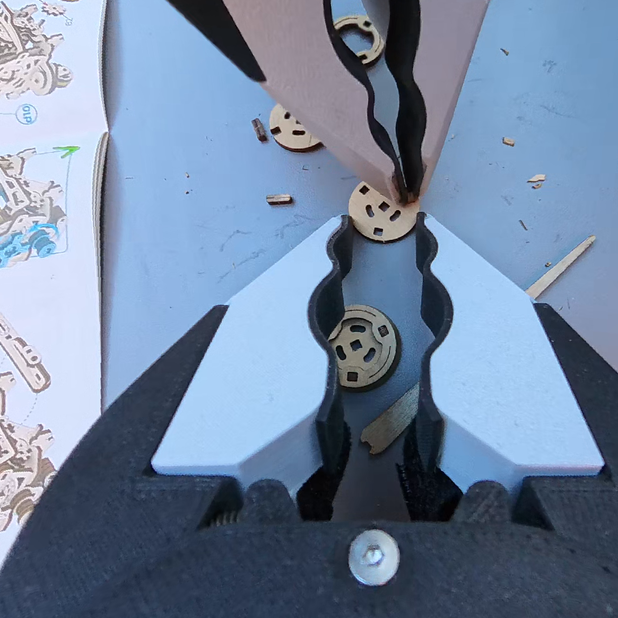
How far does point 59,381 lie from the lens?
6.38 inches

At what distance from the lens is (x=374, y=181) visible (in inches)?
5.27

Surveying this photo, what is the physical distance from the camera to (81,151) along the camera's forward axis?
17.4 cm

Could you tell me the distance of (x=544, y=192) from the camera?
14.0 cm

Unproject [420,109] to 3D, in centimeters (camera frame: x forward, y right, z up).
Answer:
(11.3, 3.2, 5.8)

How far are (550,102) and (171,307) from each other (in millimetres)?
161

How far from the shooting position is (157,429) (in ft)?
0.254

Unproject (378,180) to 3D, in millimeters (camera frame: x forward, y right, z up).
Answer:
(133, 23, 42)

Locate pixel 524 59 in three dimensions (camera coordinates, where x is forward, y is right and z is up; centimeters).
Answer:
(15.0, 8.7, 10.1)

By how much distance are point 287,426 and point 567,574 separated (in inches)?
1.69

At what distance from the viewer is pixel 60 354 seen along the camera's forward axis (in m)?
0.163

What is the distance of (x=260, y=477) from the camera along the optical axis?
0.232 feet

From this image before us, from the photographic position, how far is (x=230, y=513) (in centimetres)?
7.0

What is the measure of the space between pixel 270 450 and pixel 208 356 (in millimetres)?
25

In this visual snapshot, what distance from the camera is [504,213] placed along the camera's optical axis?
0.465 ft

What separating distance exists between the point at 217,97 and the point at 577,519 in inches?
7.02

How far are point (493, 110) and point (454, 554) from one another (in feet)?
0.505
